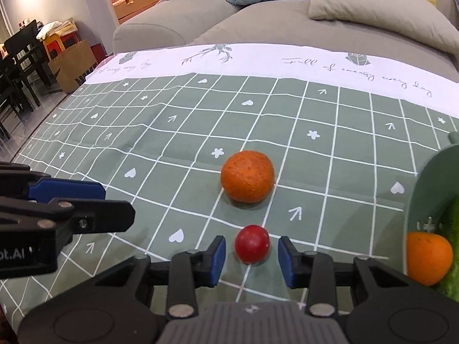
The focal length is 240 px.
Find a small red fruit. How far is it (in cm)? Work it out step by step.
Position in the image: (252, 247)
Endpoints: (252, 224), (252, 264)
Span in pixels = 264 − 224 = 40 px
Physical span ≈ 3.1 cm
Distance from the camera = focal length × physical span / span in pixels = 240 × 3.1 / 40 = 18.6 cm
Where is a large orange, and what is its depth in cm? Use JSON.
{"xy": [247, 176], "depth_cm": 19.3}
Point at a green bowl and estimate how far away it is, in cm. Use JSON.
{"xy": [448, 167], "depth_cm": 14.0}
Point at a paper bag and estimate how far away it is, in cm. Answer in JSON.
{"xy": [75, 65], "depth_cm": 126.7}
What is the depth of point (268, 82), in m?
0.34
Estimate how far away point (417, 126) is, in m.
0.26
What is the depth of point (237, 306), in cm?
5.8
